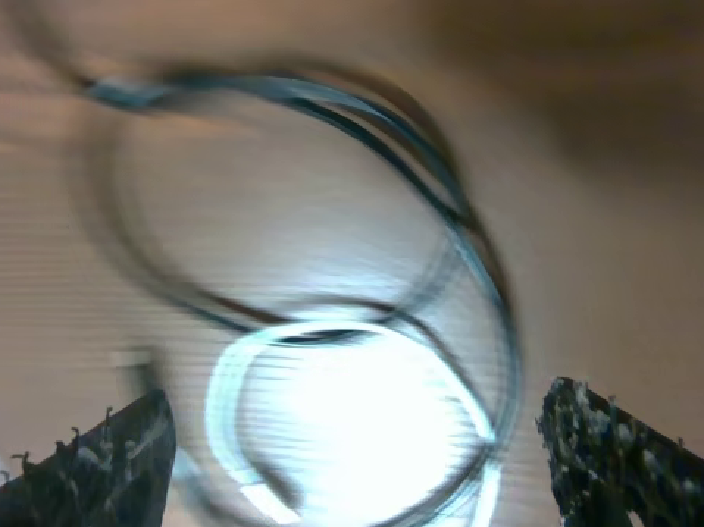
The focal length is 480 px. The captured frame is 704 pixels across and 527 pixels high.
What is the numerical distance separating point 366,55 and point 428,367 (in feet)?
0.369

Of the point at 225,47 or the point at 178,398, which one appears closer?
the point at 225,47

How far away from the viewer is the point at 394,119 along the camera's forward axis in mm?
159

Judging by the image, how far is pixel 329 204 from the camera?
171 millimetres

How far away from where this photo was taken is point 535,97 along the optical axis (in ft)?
0.487

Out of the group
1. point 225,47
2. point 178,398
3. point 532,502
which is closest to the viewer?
point 225,47

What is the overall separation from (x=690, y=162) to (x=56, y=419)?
0.278 m

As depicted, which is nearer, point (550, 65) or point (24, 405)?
point (550, 65)

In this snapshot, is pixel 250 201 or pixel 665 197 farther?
pixel 250 201

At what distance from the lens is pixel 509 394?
176 millimetres

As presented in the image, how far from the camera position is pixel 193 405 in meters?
0.206

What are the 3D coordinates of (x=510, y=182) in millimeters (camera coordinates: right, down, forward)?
(52, -26, 157)

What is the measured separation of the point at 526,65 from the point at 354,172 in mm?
64

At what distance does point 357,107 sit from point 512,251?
2.81 inches

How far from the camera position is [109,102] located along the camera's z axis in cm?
17.7

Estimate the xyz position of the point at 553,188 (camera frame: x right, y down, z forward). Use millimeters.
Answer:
(65, -24, 154)

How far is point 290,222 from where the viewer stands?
0.175m

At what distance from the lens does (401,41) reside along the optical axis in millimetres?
152

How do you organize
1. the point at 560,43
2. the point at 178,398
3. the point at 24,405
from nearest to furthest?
the point at 560,43, the point at 178,398, the point at 24,405

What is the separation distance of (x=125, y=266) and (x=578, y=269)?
0.566 ft

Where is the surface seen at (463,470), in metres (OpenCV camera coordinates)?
(0.044, 0.082, 0.188)

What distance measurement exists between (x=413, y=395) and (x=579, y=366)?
2.38 inches

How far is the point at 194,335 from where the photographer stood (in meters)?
0.197
